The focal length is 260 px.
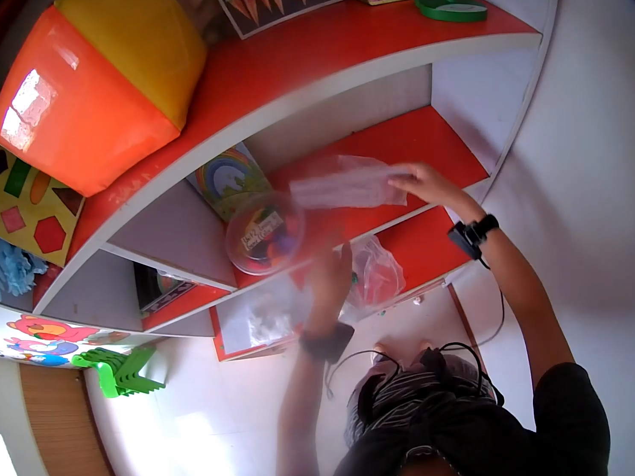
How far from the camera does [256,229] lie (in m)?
0.503

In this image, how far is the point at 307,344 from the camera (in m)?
0.367

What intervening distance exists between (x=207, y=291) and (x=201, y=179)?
0.263 metres

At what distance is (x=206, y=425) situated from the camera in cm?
177.7

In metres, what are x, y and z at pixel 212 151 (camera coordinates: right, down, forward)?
(-0.095, -0.079, 0.216)

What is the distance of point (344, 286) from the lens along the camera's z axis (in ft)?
1.216

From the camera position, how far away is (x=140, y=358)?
1730 mm

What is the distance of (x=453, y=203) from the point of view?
0.357m

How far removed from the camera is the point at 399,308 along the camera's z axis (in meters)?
1.344

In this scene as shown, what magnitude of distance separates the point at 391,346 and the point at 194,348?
149.4 cm

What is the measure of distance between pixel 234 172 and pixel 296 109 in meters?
0.369

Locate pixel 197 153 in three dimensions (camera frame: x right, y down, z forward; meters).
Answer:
(-0.109, -0.079, 0.213)

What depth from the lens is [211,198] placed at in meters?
0.570

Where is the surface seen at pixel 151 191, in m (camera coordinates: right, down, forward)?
(-0.168, -0.050, 0.224)

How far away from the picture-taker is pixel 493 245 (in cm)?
31.8
